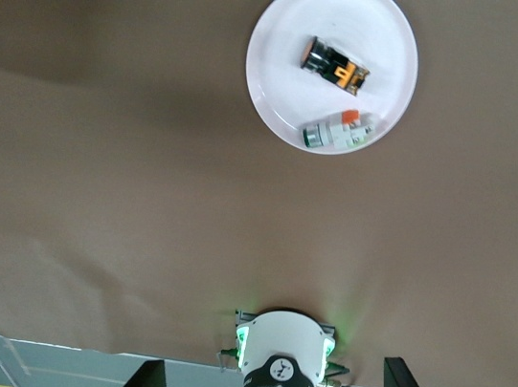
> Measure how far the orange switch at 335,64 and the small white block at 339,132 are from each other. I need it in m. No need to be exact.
Roughly 0.08 meters.
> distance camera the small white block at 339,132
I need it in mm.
Roughly 422 millimeters.
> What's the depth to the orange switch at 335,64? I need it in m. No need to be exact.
Roughly 0.37 meters.
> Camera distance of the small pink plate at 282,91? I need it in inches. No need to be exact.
Roughly 17 inches.
